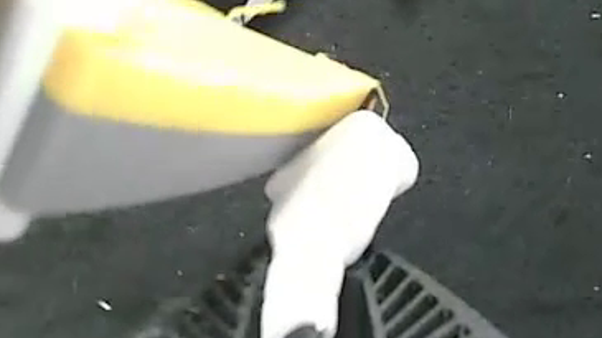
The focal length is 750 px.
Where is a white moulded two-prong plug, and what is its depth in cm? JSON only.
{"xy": [337, 201], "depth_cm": 11.5}
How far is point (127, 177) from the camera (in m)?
0.09
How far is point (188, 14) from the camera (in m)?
0.10
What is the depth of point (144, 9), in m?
0.09
